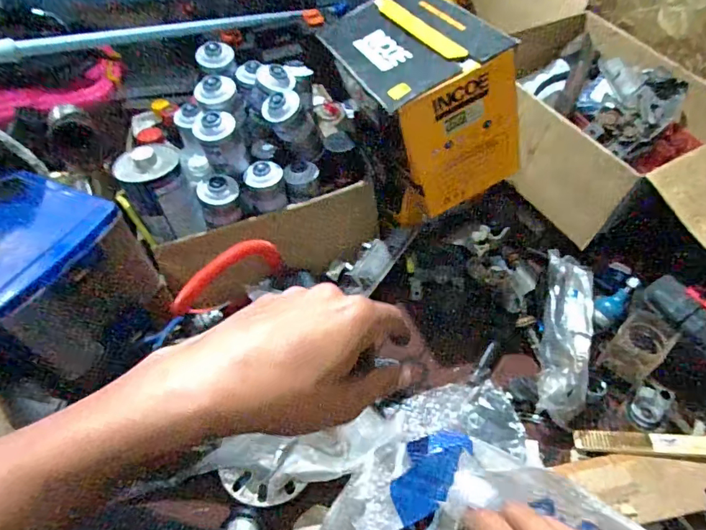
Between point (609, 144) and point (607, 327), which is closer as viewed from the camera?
point (607, 327)

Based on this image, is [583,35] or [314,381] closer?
[314,381]

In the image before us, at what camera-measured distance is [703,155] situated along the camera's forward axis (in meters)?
0.65

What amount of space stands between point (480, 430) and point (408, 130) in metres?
0.44

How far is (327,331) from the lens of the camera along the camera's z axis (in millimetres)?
224

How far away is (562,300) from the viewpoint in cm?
73.1

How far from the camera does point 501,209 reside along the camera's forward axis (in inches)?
32.24

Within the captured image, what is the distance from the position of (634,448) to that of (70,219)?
0.82 m

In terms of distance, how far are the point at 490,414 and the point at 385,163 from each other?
0.46 meters

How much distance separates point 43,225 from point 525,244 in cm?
72.3

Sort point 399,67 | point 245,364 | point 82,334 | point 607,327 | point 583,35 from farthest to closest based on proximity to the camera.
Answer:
point 583,35 > point 607,327 > point 399,67 > point 82,334 > point 245,364

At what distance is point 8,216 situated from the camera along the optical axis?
566 millimetres

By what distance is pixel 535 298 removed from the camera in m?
0.77

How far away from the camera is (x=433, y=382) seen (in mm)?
763

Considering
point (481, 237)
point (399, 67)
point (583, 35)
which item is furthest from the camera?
point (583, 35)

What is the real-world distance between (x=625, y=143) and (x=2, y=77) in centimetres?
109.1

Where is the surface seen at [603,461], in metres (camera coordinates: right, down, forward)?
(0.364, 0.285, 0.643)

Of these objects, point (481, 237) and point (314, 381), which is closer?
point (314, 381)

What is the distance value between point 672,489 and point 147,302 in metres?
0.77

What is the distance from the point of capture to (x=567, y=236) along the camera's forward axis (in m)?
0.78

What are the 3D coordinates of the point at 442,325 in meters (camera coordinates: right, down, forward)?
(0.161, 0.108, 0.803)

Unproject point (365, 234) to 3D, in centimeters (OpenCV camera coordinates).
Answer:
(2.4, -5.7, 86.0)

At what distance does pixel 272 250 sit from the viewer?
743mm
